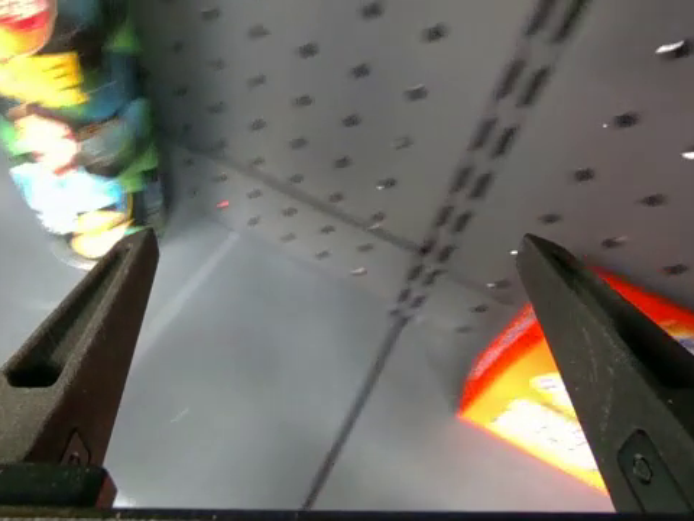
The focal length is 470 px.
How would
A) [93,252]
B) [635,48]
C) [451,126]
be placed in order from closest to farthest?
[635,48] → [451,126] → [93,252]

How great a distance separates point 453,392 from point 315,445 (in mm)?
91

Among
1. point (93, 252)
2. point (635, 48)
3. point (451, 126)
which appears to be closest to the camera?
point (635, 48)

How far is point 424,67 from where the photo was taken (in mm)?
207

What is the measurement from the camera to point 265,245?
0.335 meters

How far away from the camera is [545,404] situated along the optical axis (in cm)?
23.1

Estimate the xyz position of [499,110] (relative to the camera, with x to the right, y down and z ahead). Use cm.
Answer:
(6.5, -6.4, 20.7)

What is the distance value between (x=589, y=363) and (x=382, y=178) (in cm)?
17.4

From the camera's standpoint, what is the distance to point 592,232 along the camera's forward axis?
229 mm

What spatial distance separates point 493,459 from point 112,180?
10.33 inches

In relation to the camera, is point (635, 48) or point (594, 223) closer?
point (635, 48)

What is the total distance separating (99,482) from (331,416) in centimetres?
22.3

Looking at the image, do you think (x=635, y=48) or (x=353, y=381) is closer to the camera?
(x=635, y=48)

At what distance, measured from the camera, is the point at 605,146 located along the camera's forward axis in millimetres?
200

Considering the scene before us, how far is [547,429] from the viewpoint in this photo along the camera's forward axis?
247mm

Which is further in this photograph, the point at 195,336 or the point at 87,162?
the point at 195,336

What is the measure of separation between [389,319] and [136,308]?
0.746 ft

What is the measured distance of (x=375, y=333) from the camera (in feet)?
1.018

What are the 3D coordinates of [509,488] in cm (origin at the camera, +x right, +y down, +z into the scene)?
(8.9, 12.6, 26.7)

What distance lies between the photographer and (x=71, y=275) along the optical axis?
0.301 metres

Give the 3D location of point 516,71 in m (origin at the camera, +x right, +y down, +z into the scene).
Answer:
(0.067, -0.075, 0.193)

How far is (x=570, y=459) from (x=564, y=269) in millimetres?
189

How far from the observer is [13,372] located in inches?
2.92
